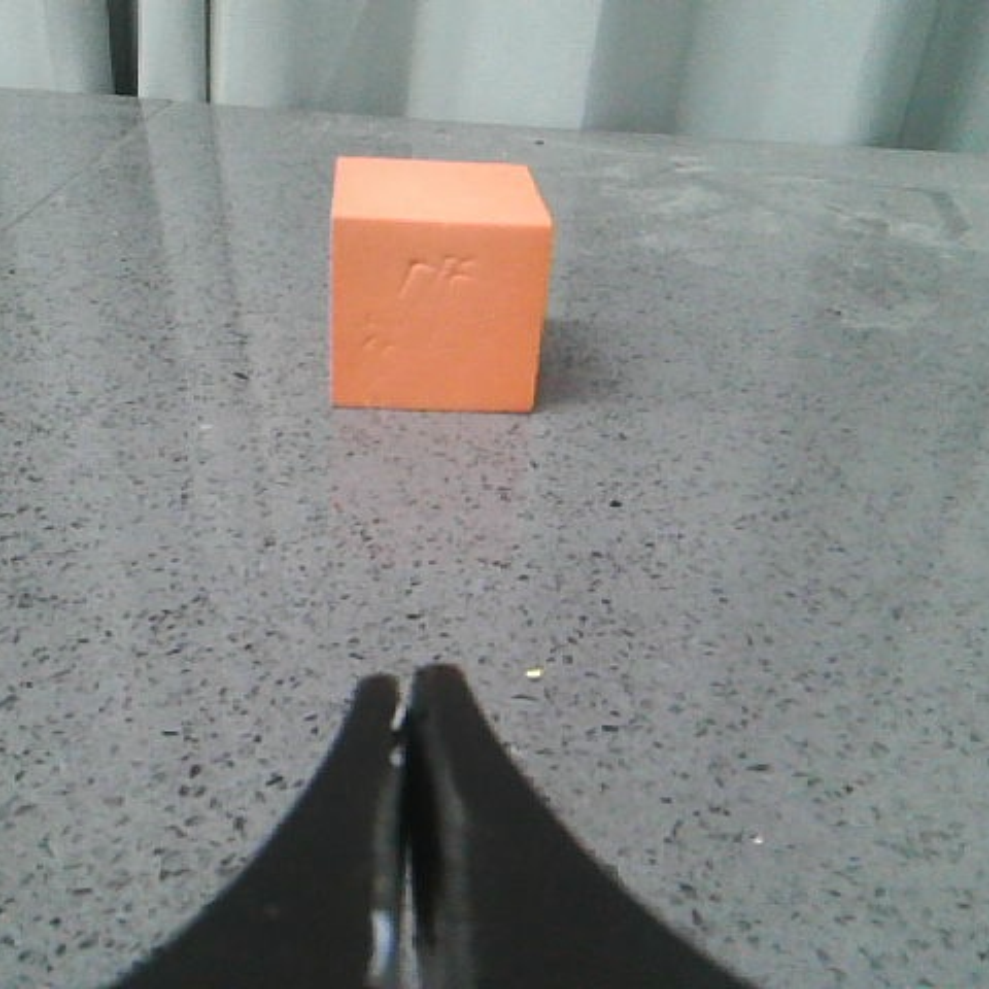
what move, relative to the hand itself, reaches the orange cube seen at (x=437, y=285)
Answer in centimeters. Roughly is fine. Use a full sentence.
Expressed in the hand's own frame, the displacement to the orange cube seen at (x=437, y=285) is 0 cm to the right, 2 cm up and 19 cm forward.
